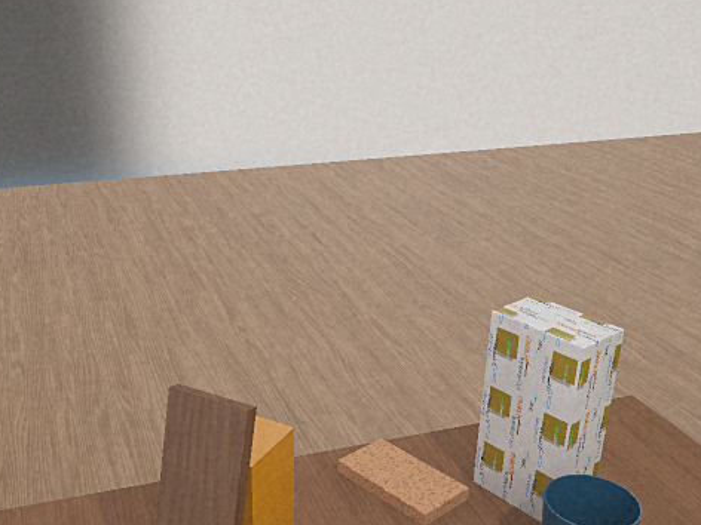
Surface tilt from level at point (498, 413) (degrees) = 90
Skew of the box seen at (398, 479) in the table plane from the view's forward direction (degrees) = 45
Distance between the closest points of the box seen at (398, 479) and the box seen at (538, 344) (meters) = 0.023
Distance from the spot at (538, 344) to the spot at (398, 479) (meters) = 0.163
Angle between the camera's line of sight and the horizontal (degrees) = 21
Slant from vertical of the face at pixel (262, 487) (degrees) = 0
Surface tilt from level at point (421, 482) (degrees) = 0
